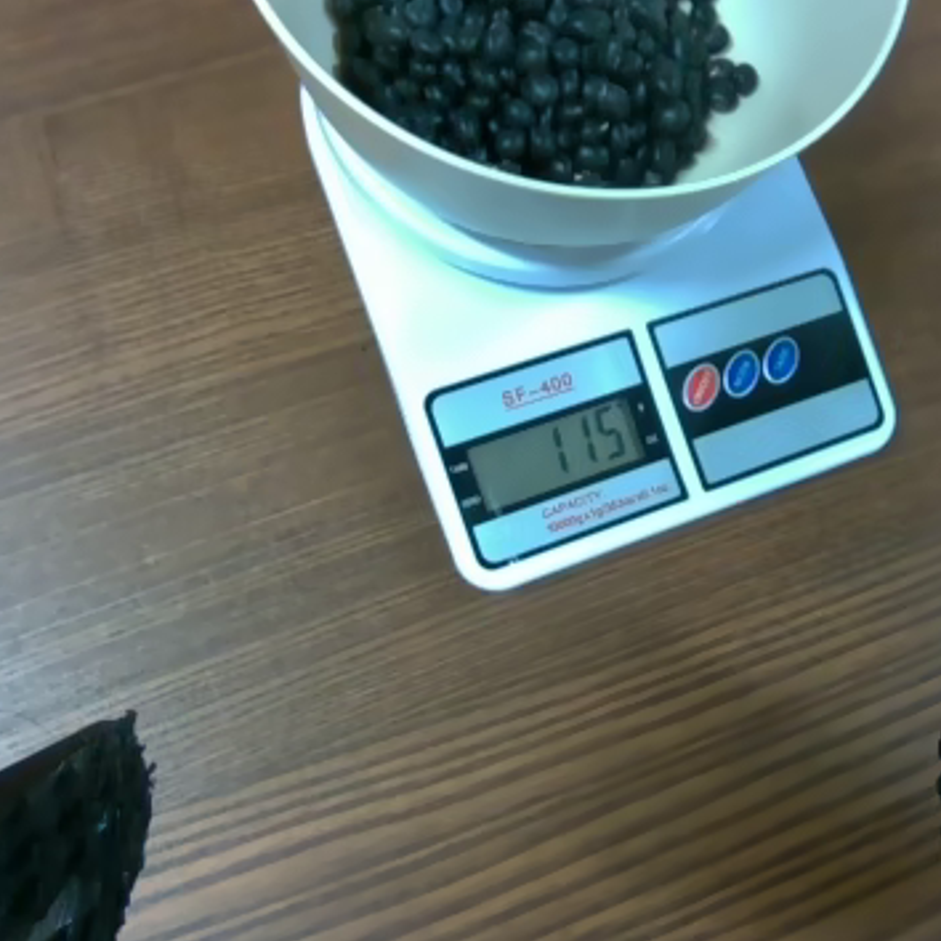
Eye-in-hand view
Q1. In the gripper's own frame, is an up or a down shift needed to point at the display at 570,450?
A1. down

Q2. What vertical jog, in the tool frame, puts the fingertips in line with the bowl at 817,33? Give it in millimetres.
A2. up by 76

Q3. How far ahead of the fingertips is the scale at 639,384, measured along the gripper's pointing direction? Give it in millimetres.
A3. 181

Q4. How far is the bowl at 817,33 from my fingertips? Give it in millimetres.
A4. 226

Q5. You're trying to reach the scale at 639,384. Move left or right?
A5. right

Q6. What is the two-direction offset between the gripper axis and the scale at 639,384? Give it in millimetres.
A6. right by 22 / down by 22

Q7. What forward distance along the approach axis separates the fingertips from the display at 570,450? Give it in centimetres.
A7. 16.7

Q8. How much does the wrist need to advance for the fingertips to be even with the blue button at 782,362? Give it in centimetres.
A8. 19.3

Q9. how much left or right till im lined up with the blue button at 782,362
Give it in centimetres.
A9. right by 6.8

